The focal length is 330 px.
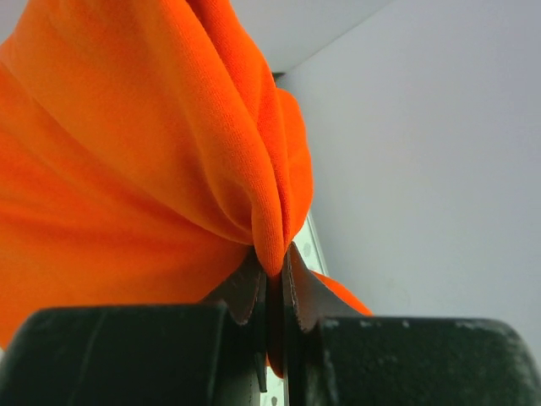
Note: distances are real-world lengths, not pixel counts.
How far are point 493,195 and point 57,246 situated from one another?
38.4cm

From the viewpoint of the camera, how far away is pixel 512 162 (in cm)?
33.0

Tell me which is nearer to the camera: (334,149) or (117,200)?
(117,200)

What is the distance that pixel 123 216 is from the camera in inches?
5.43

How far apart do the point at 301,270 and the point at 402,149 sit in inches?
13.52

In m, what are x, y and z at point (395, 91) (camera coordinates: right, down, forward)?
(0.141, -0.139, 0.395)

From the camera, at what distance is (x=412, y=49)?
0.372 meters

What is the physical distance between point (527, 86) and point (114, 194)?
0.365 m

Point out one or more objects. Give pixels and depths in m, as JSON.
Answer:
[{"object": "bright orange-red t-shirt", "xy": [144, 169], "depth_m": 0.128}]

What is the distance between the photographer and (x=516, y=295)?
0.352 m

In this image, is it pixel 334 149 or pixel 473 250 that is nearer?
pixel 473 250

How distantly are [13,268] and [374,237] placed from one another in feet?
1.309

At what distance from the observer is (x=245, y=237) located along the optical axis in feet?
0.414

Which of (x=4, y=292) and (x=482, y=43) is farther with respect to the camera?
(x=482, y=43)

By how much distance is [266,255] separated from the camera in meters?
0.107

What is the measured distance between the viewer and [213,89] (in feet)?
0.343

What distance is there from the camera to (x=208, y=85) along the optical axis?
0.344 feet

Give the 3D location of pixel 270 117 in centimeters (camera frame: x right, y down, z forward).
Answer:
(-0.3, -3.2, 11.7)
